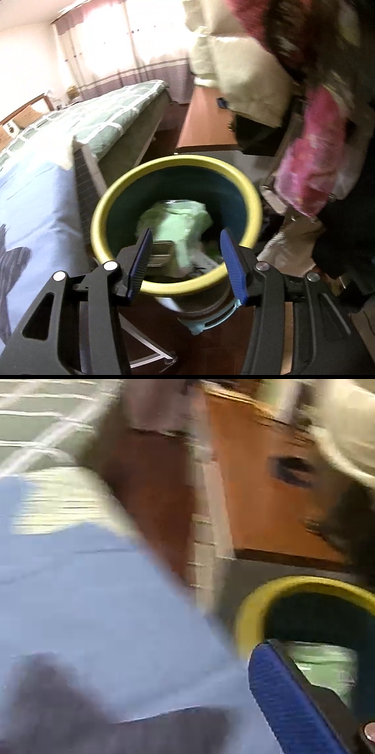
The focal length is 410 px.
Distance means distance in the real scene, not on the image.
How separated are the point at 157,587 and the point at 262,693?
24.8cm

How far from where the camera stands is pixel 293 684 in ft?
0.31

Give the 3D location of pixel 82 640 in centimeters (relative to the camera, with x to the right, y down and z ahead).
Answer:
(-7.5, 5.5, 28.6)

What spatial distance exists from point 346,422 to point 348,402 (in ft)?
0.09

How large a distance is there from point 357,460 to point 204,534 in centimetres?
63.7

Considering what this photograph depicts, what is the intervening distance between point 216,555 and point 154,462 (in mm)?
1864

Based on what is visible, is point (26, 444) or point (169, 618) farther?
point (26, 444)

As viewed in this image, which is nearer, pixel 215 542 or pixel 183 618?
pixel 183 618

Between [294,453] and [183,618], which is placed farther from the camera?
[294,453]

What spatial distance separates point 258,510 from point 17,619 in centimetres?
70.0

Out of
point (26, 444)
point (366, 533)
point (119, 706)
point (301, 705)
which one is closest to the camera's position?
point (301, 705)

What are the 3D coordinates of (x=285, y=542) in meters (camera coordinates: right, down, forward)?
(0.200, -0.044, 0.802)

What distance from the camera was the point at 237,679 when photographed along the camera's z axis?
0.946 ft

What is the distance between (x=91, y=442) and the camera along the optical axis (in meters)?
1.29

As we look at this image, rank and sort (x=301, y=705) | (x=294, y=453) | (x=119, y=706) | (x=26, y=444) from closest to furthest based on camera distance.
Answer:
(x=301, y=705)
(x=119, y=706)
(x=26, y=444)
(x=294, y=453)

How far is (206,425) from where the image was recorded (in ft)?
4.84

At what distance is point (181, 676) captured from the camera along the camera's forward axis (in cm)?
28.0

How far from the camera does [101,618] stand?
0.31 meters

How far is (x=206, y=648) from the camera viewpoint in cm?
30.8

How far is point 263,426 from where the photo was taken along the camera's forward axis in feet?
4.84

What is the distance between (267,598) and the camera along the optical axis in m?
0.45

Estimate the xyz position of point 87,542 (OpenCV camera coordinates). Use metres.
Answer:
(-0.095, -0.022, 0.377)

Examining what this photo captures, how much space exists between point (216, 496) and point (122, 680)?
2.655 ft
